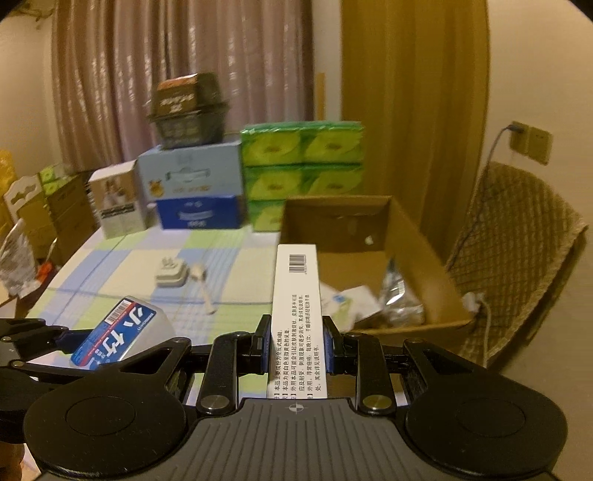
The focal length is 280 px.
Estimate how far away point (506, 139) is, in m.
0.604
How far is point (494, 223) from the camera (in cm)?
64.7
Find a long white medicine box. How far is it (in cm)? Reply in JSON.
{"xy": [297, 315], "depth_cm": 12.7}
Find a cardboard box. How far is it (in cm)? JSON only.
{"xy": [409, 253], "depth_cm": 43.3}
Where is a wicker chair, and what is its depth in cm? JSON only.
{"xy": [519, 251], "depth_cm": 54.2}
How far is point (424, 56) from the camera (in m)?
0.584
